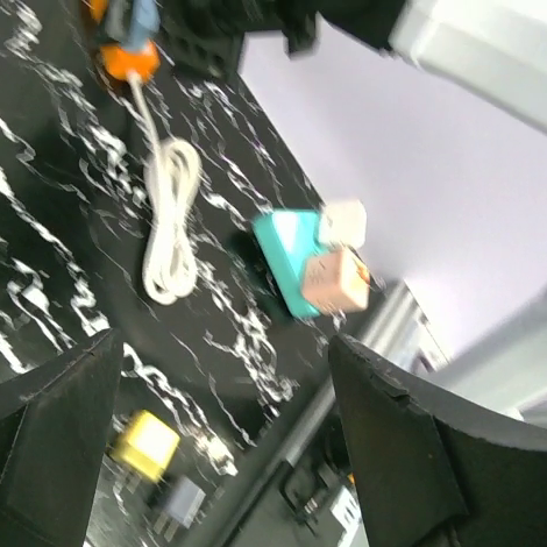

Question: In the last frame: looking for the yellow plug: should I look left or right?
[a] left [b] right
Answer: a

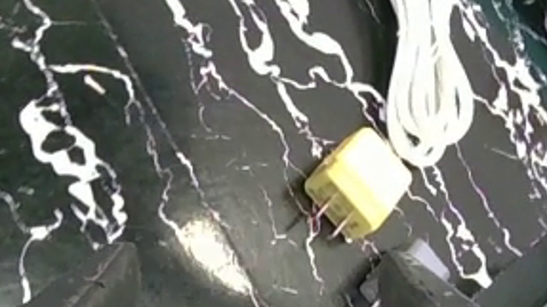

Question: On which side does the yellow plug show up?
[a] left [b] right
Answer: b

